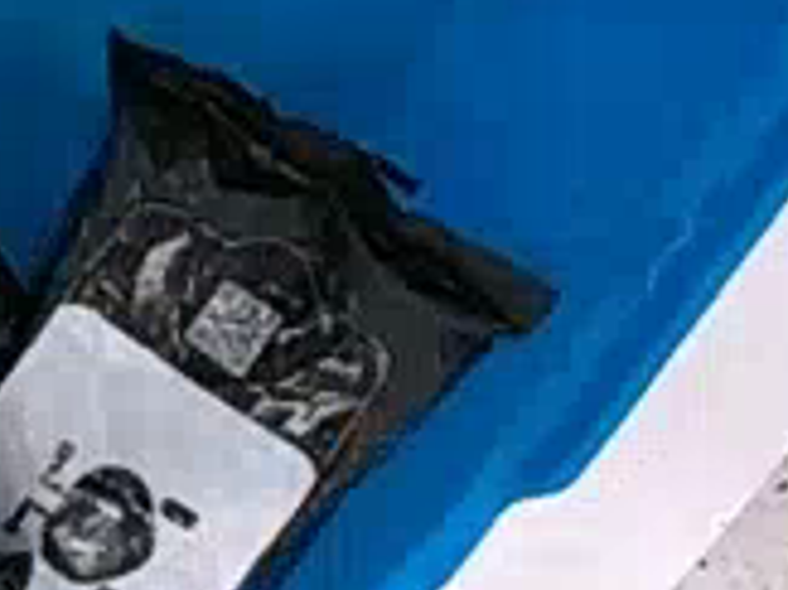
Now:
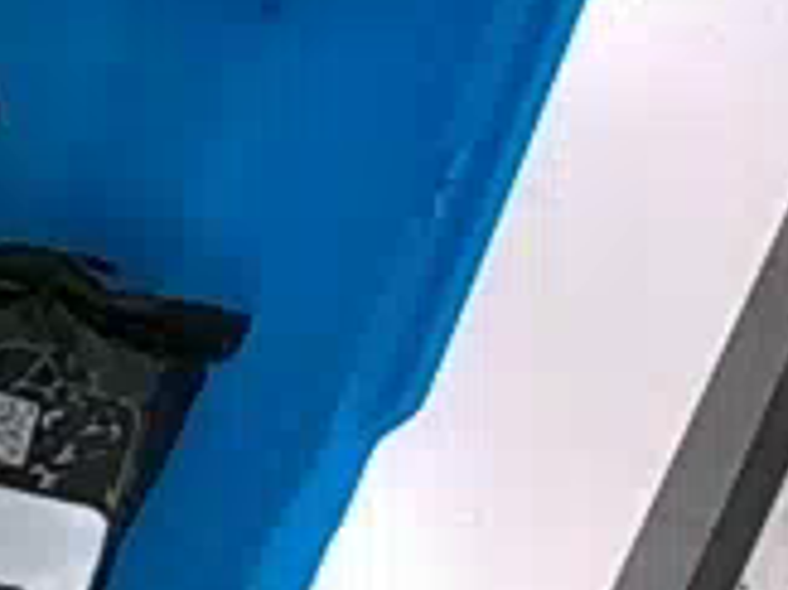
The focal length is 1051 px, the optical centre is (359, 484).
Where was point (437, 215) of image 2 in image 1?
[650, 280]
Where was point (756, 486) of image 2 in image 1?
hidden
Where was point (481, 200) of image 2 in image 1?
[703, 276]
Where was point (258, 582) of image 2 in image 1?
out of view
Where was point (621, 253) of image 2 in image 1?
[761, 296]
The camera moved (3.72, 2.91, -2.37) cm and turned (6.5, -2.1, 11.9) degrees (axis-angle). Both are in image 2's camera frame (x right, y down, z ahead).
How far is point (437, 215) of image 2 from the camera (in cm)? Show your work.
Same point in image 1: (650, 280)
Lens distortion: small
Without the rotation = (650, 280) rotated by (-6.5, 2.1, -11.9) degrees = (650, 341)
Disparity in x = 650 − 437 = 213 px
Pixels from centre = 650 − 359 = 291 px
Depth = (focal length × move right − pixels from centre × move ahead) ÷ disparity = (1051 × 3.72 − 291 × (-2.37)) ÷ 213 = (3909.72 − (-689.67)) ÷ 213 = 4599.39 ÷ 213 = 21.6 cm
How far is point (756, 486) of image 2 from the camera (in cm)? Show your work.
Same point in image 1: hidden, so can't triangulate
Estimated depth ≈ 168.1 cm
